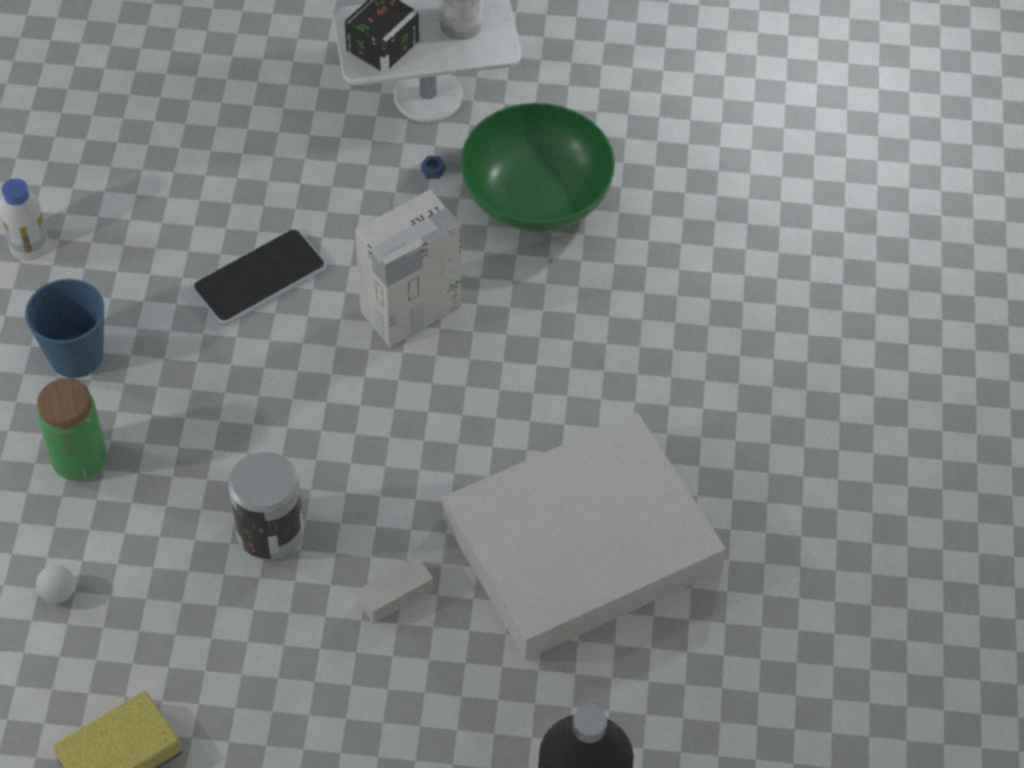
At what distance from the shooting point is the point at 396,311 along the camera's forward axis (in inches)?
101.73

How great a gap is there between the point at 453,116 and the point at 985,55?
2.249ft

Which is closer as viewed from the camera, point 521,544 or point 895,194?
point 521,544

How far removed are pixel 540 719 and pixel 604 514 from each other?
237 mm

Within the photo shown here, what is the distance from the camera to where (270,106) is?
283.2cm

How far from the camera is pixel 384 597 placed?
7.944ft

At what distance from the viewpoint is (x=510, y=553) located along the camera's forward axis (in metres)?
2.431

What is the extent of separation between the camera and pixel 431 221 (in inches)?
99.80

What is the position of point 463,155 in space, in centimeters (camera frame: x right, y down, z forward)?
(-5.8, -27.3, 271.3)

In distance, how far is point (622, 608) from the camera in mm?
2428

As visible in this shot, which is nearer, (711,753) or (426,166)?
(711,753)

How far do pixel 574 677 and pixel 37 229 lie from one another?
0.832 m

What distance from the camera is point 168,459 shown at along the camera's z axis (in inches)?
100.13

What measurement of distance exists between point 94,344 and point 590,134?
652 mm

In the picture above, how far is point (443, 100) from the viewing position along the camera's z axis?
2832mm

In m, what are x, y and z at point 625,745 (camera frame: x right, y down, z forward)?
(0.104, 0.332, 2.089)
